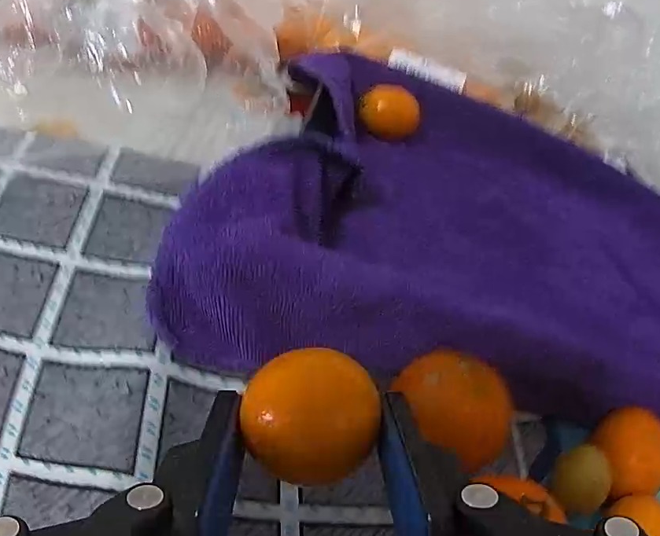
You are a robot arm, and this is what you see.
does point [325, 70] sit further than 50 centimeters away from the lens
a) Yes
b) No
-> b)
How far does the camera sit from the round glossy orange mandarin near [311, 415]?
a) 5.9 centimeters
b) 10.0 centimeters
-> b)
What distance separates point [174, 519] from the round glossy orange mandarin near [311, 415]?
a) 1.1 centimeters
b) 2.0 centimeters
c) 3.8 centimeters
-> c)
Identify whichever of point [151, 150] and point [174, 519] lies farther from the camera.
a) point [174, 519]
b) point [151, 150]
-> b)
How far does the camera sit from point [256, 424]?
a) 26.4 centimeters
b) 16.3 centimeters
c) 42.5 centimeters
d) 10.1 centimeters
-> d)
